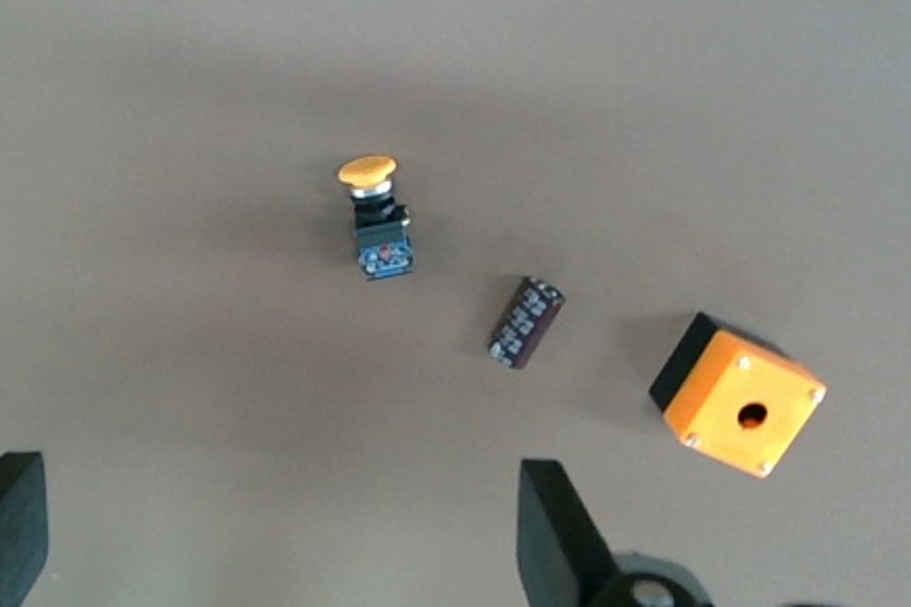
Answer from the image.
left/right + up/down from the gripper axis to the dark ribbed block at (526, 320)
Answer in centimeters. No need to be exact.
right 14 cm, then down 8 cm
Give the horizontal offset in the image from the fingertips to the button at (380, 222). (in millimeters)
right 40 mm
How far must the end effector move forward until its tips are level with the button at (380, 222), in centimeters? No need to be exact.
38 cm
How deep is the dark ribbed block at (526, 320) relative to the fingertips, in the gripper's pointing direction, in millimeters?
396 mm
